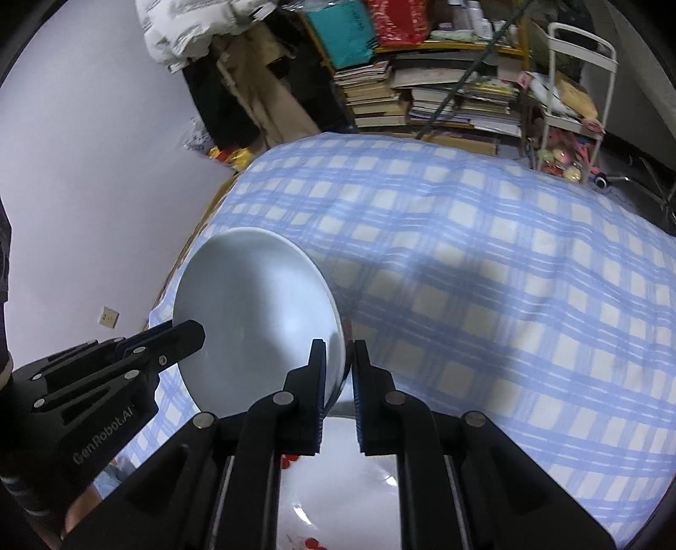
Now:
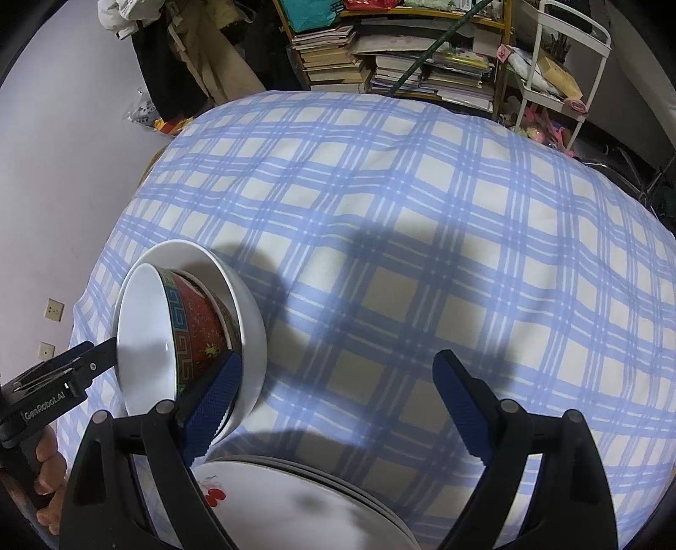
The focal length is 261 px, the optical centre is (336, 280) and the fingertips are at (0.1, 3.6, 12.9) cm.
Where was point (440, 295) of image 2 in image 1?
[464, 303]
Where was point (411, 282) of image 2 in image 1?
[444, 294]
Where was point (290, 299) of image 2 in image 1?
[360, 306]
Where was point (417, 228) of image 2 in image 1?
[449, 256]
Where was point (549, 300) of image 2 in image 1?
[545, 304]
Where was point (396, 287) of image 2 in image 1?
[434, 297]
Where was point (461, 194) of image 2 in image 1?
[481, 229]
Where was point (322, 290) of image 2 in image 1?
[384, 299]
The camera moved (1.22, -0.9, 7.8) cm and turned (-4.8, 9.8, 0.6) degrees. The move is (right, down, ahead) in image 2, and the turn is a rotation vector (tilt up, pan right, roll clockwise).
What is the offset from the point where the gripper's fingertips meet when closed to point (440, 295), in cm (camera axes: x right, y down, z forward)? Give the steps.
Same point in image 1: (464, 303)
Lens distortion: too large to triangulate
Depth by eye ≈ 15.4 cm
Right of the camera ≈ 6.4 cm
Down from the camera ≈ 0.9 cm
From the fingertips = (right, down, depth) - fingertips = (6.4, 0.9, 15.4) - (0.1, 3.6, 12.9) = (6.3, -2.7, 2.5) cm
Would the fingertips close on that exact spot? no
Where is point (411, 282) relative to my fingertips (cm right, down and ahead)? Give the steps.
Same point in image 1: (444, 294)
Lens distortion: too large to triangulate
Depth by eye ≈ 15.9 cm
Right of the camera = (x - centre x) · depth / focal length = (411 - 336) · 15.9 / 261 = 4.6 cm
Down from the camera = (y - centre y) · depth / focal length = (282 - 280) · 15.9 / 261 = 0.1 cm
From the fingertips = (right, down, depth) - fingertips = (4.6, 0.1, 15.9) - (0.1, 3.6, 12.9) = (4.5, -3.5, 3.0) cm
Would the fingertips close on that exact spot? no
